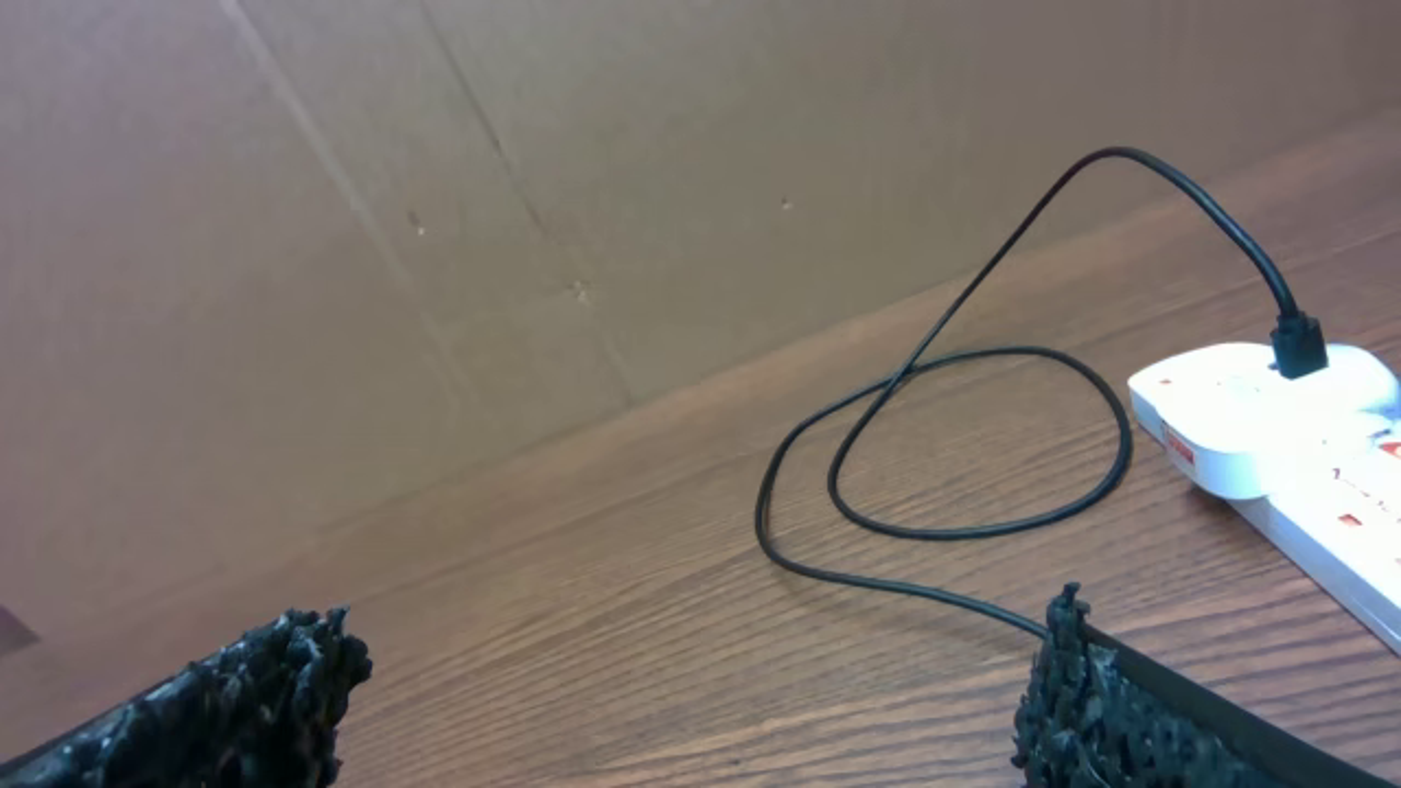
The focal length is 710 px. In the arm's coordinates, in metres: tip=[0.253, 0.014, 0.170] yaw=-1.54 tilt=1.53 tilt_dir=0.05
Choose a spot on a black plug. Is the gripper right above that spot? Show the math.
Black plug: at (1301, 353)
Spot straight below the gripper: below the picture
Error right in the picture: about 0.186 m
Error up in the picture: about 0.166 m
Picture right, in the arm's axes = (cos(yaw), sin(yaw)) = (cos(-1.54), sin(-1.54)) = (0.031, -1.000)
Picture up, in the arm's axes = (-sin(yaw), cos(yaw)) = (1.000, 0.031)
Move = error right * picture right + error up * picture up = 0.186 * (0.031, -1.000) + 0.166 * (1.000, 0.031) = (0.172, -0.181) m
Goal = tip + move = (0.253, 0.014) + (0.172, -0.181) = (0.425, -0.167) m
Length of the move = sqrt(0.172^2 + (-0.181)^2) = 0.250 m
Lined up (within 0.02 m)? 0.250 >= 0.02, so no
